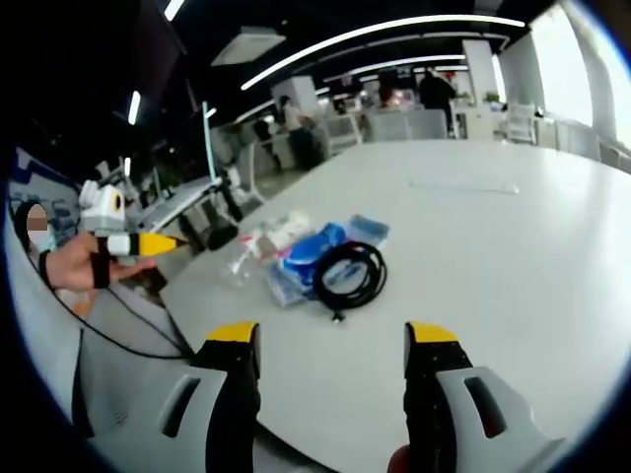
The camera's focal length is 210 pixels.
Operator: Now find how far pixel column 375, row 289 is from pixel column 287, row 169.
a: 0.755 meters b: 4.169 meters c: 2.359 meters d: 1.334 meters
Robot: b
Operator: So how far away from us is pixel column 363, row 185 in this picture?
a: 1.068 meters b: 1.974 meters c: 0.578 meters
Robot: c
Operator: Could you work out the distance between pixel column 285, row 271 and pixel column 363, row 185?
a: 0.181 meters b: 0.376 meters
Robot: b
